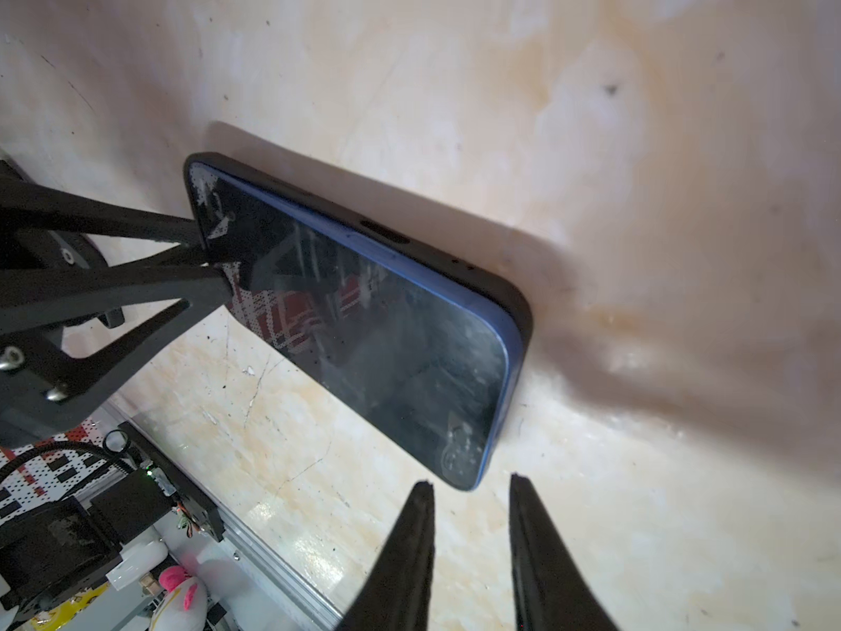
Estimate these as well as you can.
Is the phone at 402,327 inside 2.7 centimetres of the manipulator's finger tips?
A: Yes
B: No
=> B
